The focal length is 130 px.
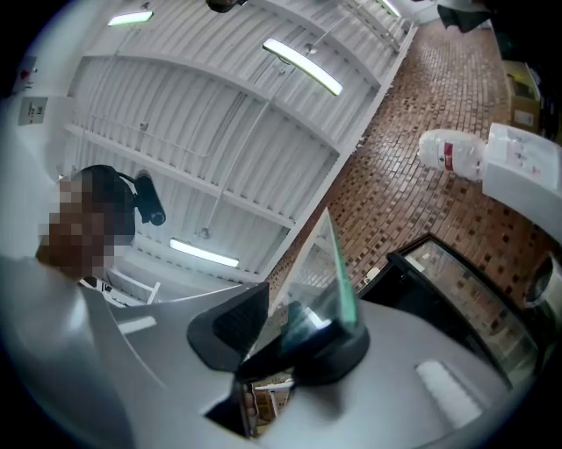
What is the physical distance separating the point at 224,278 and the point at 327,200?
282.4 cm

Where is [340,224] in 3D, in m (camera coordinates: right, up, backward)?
(0.653, -0.033, -1.422)

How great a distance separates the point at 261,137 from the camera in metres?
1.692

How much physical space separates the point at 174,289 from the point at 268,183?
310.1 cm

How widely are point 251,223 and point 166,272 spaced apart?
2205mm

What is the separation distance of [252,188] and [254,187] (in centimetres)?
4.0

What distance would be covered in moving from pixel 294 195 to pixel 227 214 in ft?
3.884

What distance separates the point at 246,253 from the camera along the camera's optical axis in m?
2.638

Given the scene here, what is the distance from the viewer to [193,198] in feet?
6.198

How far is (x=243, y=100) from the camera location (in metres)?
1.384

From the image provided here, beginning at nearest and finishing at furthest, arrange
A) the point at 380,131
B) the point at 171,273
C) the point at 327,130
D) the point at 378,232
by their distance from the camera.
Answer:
the point at 378,232
the point at 380,131
the point at 327,130
the point at 171,273

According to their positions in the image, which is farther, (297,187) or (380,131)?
(297,187)

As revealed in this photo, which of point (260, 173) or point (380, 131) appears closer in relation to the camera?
point (380, 131)

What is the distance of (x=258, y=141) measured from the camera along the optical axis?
5.625ft

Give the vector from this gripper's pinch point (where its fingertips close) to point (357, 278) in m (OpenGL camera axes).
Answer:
(0.665, -0.439, -0.908)

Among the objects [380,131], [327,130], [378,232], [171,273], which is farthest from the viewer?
[171,273]

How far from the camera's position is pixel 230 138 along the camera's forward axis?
160.6 centimetres

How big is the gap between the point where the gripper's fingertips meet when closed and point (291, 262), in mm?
1951

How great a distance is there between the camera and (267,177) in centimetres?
200.2

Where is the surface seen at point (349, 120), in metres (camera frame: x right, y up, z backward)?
(1.114, 1.694, -1.756)

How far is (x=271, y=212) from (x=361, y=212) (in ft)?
4.646

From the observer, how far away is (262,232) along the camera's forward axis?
8.152 feet

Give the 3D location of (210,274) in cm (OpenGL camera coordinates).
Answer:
(-167.0, -123.4, -275.7)

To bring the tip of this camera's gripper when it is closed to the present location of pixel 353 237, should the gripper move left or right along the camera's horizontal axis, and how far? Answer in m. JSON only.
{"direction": "right", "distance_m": 0.711}

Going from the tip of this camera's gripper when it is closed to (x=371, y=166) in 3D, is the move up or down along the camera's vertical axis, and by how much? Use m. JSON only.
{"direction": "up", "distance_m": 0.684}

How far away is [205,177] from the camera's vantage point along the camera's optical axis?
1778 millimetres

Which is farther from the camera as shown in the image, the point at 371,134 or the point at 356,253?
the point at 371,134
